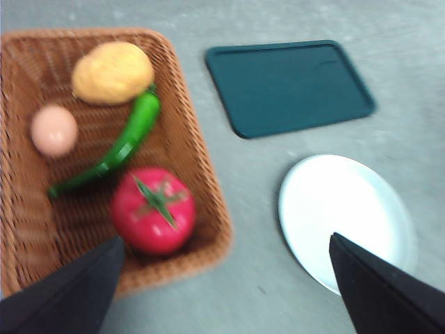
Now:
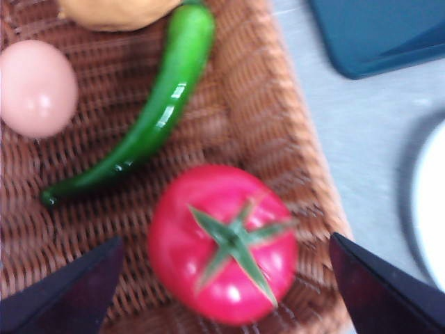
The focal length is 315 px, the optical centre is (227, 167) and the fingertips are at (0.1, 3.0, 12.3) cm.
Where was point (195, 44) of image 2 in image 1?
[147, 112]
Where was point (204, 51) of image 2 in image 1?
[152, 117]
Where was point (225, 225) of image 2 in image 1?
[152, 192]
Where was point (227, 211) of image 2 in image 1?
[154, 185]
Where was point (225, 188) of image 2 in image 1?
[155, 175]
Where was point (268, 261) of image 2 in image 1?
[176, 214]
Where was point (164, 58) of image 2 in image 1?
[129, 119]
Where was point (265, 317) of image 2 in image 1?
[177, 252]
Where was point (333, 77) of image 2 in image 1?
[234, 137]
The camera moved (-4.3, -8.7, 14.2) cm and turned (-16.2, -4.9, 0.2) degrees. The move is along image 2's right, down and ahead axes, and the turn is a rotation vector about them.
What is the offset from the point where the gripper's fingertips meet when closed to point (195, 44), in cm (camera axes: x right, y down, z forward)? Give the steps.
Same point in image 1: (147, 112)
Lens distortion: small
With the camera's turn undone = (147, 112) rotated by (16.2, 4.9, -0.2) degrees = (169, 15)
Disparity in y = 15 - 44 = -29 px
Pixels from centre = 15 - 167 = -152 px
Depth = (focal length · move down - pixels from centre · move ahead) / disparity = (315 · (-8.7) - (-152) · 14.2) / (-29) = (-2740.5 - (-2158.4)) / (-29) = -582.1 / (-29) = 20.1 cm
Right of the camera = (x - centre x) · depth / focal length = (195 - 227) · 20.1 / 315 = -2.0 cm
Down from the camera = (y - centre y) · depth / focal length = (44 - 167) · 20.1 / 315 = -7.8 cm
Offset = (right, down, depth) - fingertips = (-2.0, -7.8, 20.1) - (0.1, 3.0, 12.3) = (-2.1, -10.8, 7.8) cm
If I closed now, would that point be between the fingertips? no
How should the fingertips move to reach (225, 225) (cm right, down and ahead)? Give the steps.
Same point in image 1: (152, 192)
Lens distortion: small
With the camera's turn undone = (152, 192) rotated by (16.2, 4.9, -0.2) degrees = (179, 102)
Disparity in y = 102 - 225 = -123 px
Pixels from centre = 102 - 167 = -65 px
Depth = (focal length · move down - pixels from centre · move ahead) / disparity = (315 · (-8.7) - (-65) · 14.2) / (-123) = (-2740.5 - (-923)) / (-123) = -1817.5 / (-123) = 14.8 cm
Right of the camera = (x - centre x) · depth / focal length = (225 - 227) · 14.8 / 315 = -0.1 cm
Down from the camera = (y - centre y) · depth / focal length = (225 - 167) · 14.8 / 315 = 2.7 cm
Offset = (right, down, depth) - fingertips = (-0.1, 2.7, 14.8) - (0.1, 3.0, 12.3) = (-0.2, -0.3, 2.5) cm
If I closed now, would that point be between the fingertips? no
